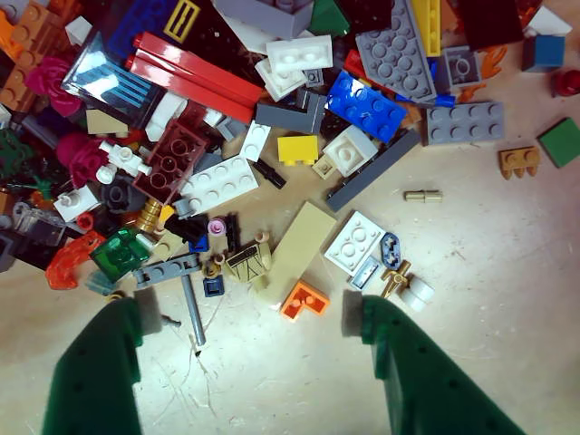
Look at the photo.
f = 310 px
Looking through the camera, the long tan plate at (298, 248) is about 9 inches away.
Seen from the camera, the white square plate at (355, 241) lies at a depth of 9 inches.
The z-distance from the camera to the spot at pixel (276, 406) is 10 inches.
From the look of it, the spot at pixel (542, 42) is 8 inches from the camera.
Looking through the camera, the spot at pixel (150, 21) is about 7 inches away.
Between the spot at pixel (349, 420) and the spot at pixel (150, 206), the greater distance from the camera belongs to the spot at pixel (349, 420).
From the viewpoint of this photo, the spot at pixel (399, 77) is 8 inches away.
The spot at pixel (149, 265) sits 9 inches from the camera.
